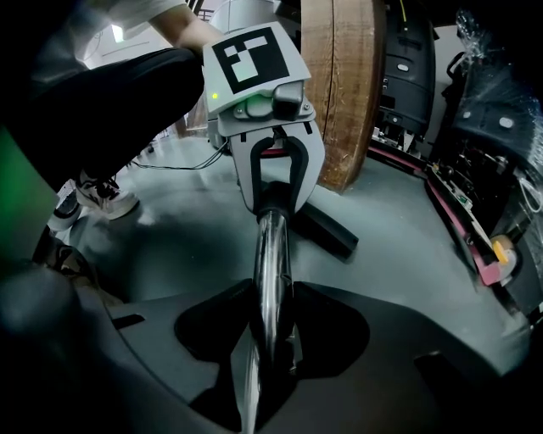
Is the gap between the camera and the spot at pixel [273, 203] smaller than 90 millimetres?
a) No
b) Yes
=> a
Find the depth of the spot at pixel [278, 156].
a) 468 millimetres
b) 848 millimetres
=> a
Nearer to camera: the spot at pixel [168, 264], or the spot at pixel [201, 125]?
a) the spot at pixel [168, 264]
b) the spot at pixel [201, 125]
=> a
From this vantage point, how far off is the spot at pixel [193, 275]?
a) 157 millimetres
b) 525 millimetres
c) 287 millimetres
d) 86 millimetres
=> a
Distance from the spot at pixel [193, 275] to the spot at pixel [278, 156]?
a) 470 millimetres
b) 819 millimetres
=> a
